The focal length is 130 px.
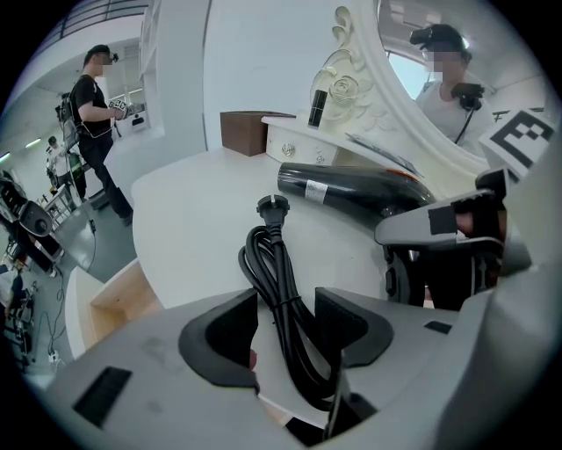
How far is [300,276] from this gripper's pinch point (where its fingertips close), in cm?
1.7

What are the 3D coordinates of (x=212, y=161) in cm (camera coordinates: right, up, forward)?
(-15.9, 14.5, 26.3)

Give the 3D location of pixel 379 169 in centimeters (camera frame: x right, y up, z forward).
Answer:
(12.2, 7.1, 13.8)

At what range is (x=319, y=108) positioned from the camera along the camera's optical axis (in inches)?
8.07

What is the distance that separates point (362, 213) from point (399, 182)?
0.196 feet

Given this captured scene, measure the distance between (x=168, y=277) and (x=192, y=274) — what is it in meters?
0.028

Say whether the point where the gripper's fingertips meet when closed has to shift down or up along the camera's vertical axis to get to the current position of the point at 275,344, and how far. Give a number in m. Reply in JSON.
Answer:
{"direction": "down", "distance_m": 0.039}

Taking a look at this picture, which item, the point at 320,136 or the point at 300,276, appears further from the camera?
the point at 320,136

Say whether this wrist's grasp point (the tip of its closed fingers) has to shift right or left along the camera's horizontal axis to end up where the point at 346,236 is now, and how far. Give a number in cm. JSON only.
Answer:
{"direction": "right", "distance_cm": 7.5}

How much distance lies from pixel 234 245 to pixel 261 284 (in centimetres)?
5.2

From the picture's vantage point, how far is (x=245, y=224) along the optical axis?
0.516 ft

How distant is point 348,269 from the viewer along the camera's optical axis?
5.24 inches

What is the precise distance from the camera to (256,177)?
0.231 m

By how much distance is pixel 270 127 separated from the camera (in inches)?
9.98

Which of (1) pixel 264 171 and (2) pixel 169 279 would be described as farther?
(1) pixel 264 171

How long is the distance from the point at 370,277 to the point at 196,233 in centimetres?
20.6

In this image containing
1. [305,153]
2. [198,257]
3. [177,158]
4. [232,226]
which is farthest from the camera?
[177,158]

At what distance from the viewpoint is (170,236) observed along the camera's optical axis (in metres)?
0.131

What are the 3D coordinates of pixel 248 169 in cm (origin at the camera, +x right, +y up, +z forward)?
(-7.1, 11.3, 25.1)

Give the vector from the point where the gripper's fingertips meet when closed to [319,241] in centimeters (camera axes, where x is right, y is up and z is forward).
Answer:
(3.5, 3.4, 4.4)

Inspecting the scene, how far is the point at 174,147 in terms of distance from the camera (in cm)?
57.2

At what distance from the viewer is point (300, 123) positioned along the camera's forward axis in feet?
0.791

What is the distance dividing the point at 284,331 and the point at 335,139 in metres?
0.258

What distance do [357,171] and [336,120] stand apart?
0.706ft

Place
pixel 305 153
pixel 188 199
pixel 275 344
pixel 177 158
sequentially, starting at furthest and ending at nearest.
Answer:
pixel 177 158
pixel 305 153
pixel 188 199
pixel 275 344

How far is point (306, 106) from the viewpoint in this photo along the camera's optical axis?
0.283 m

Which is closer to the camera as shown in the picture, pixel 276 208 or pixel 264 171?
pixel 276 208
